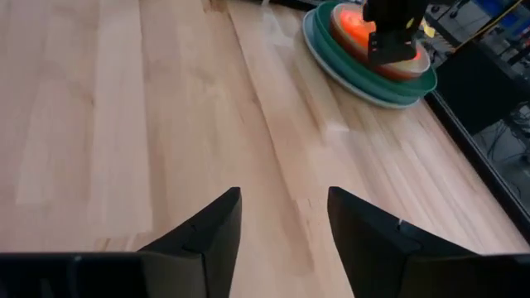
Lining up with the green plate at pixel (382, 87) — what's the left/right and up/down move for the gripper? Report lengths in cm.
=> right 17.2 centimeters and up 0.2 centimeters
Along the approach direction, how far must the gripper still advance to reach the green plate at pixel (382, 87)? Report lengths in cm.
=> 32.8 centimeters
